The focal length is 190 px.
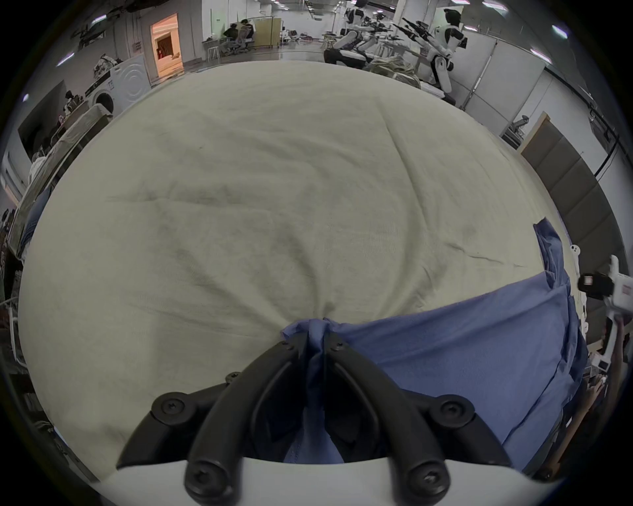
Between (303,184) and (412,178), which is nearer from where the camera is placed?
(303,184)

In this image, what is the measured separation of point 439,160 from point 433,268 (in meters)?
0.17

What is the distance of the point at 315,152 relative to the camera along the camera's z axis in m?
0.16

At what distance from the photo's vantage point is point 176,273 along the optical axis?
98 millimetres

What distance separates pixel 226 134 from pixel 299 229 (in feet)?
0.50

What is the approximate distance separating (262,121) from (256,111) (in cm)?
3.9

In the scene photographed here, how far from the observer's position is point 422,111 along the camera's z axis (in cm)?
29.3

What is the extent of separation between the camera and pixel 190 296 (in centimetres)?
10.2

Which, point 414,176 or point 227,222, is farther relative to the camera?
point 414,176

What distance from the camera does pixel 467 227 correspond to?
0.15 metres

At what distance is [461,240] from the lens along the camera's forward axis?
13.7 centimetres

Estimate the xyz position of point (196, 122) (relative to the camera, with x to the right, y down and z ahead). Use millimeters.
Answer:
(-164, -180, 179)

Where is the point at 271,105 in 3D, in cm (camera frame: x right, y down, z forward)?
(-6.4, -21.0, 20.5)

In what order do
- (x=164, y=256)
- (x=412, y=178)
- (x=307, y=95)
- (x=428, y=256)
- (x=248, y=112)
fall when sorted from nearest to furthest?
(x=164, y=256)
(x=428, y=256)
(x=412, y=178)
(x=248, y=112)
(x=307, y=95)

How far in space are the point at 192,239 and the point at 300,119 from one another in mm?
184

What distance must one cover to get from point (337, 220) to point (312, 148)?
0.282 ft

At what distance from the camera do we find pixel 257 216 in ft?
0.40

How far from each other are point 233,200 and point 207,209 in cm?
2.1

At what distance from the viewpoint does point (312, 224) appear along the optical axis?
4.88 inches

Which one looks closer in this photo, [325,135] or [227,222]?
[227,222]

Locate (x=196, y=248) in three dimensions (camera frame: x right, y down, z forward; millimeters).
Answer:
(-78, -3, 107)

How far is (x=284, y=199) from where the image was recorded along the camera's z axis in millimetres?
130

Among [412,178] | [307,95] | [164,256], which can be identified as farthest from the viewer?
[307,95]
